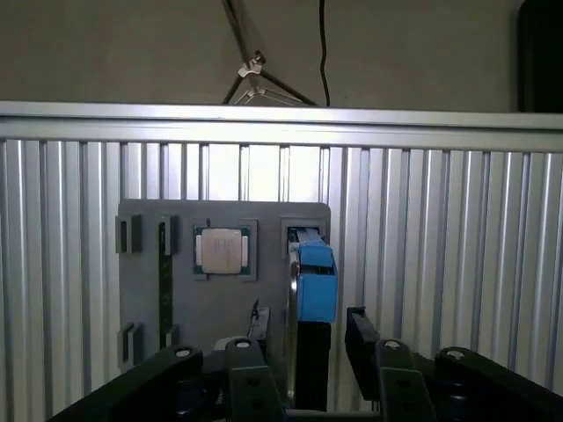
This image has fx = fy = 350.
Q1. Is the separation between the point at column 535, row 217 and the camera under 32 inches?
Options: Yes | No
A1. Yes

Q2. How far back from the lens is the point at column 395, row 61?
Options: 28 inches | 44 inches
A2. 44 inches

Q3. Answer this for the image: the point at column 449, row 44 closer to the camera than the point at column 168, row 269?
Options: No | Yes
A3. No

Q4. So is the point at column 189, row 98 further from the camera than 30 inches, would you say?
Options: Yes | No
A4. Yes

Q5. What distance separates the point at column 165, row 336 from the camera?
Options: 6 inches | 9 inches | 13 inches
A5. 13 inches

Q6. Let me know whether the point at column 403, row 356 is farther from the camera than 2 inches.
Options: No | Yes
A6. Yes

Q7. Kindly provide the distance between the point at column 449, row 44 and the point at column 395, row 61.
Options: 7 inches | 23 inches | 13 inches
A7. 7 inches

